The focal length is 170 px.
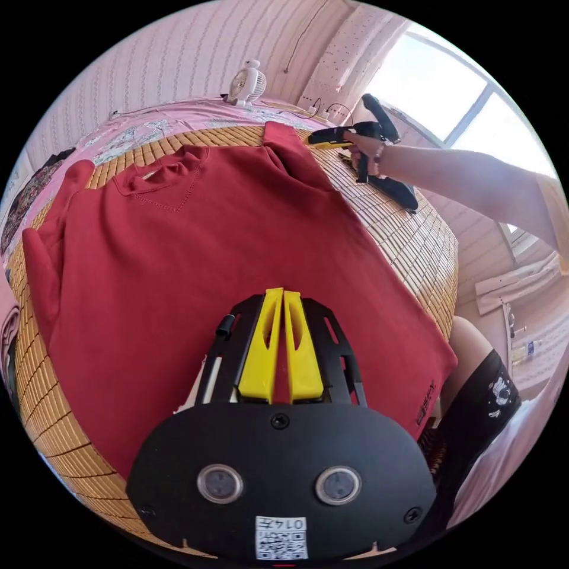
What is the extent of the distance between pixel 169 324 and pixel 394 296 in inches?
12.50

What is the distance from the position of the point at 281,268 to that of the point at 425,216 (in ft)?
2.476

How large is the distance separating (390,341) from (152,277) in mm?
320

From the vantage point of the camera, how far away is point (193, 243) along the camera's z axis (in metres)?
0.180

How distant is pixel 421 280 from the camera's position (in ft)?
1.009

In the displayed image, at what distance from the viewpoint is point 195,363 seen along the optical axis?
0.443 feet

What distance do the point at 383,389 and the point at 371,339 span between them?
0.236 ft

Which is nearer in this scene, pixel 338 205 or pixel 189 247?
pixel 189 247

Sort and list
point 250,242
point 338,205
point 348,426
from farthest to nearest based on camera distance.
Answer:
point 338,205 > point 250,242 > point 348,426

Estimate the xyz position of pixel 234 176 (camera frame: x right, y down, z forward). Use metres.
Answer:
(-0.090, -0.198, 0.243)

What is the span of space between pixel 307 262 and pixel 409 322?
205mm

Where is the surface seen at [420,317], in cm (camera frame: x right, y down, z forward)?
(25.2, 4.9, 25.4)

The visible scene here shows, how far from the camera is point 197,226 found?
0.191 m

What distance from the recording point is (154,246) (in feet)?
0.532

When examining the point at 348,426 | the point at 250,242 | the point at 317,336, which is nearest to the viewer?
the point at 348,426

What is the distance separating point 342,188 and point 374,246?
18.9cm

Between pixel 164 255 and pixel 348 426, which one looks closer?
pixel 348 426

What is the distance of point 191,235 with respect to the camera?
184mm

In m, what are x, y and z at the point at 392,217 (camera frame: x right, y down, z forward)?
(0.287, -0.201, 0.377)

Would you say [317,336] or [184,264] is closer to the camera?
[317,336]

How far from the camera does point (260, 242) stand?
0.685 feet

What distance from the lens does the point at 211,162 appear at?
0.239m

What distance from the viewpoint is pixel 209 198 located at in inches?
8.40
